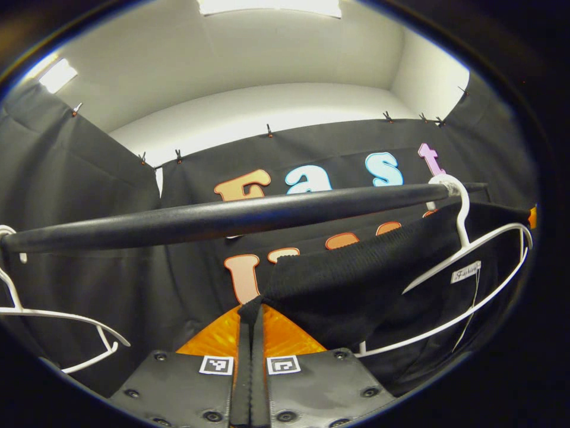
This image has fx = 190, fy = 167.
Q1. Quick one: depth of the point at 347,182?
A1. 33.0 inches.

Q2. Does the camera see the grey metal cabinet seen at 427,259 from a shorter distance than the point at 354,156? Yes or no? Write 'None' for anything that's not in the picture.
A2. None

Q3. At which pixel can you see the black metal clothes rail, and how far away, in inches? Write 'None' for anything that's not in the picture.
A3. 227,217, 3.3 inches

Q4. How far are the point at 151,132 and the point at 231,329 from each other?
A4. 94.7 inches.

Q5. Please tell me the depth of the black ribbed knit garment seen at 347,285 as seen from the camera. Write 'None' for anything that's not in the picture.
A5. 6.0 inches.

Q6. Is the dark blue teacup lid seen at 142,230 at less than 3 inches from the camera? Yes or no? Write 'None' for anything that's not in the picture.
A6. None

